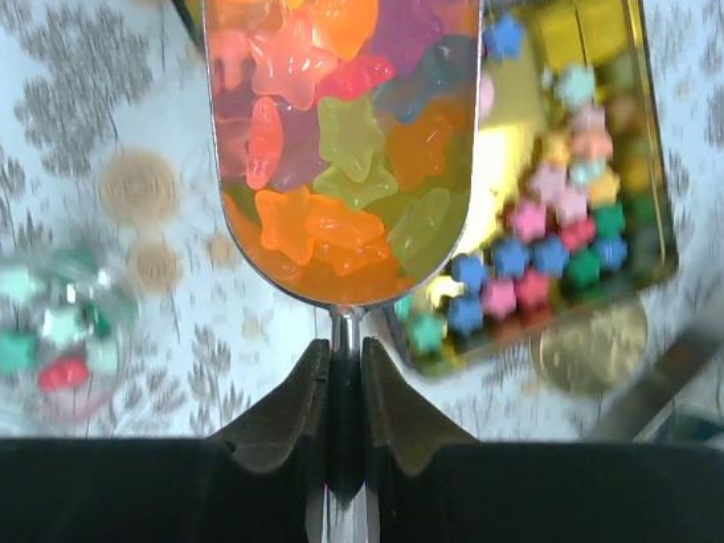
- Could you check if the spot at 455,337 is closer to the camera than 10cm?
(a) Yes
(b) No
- (b) No
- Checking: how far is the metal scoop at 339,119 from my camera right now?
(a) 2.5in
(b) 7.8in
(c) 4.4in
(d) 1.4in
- (c) 4.4in
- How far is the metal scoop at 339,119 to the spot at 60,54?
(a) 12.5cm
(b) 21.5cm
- (b) 21.5cm
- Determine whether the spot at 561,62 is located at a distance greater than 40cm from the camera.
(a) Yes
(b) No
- (b) No
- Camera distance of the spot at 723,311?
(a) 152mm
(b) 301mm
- (b) 301mm
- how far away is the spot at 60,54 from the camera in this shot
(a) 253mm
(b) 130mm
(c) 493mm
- (a) 253mm
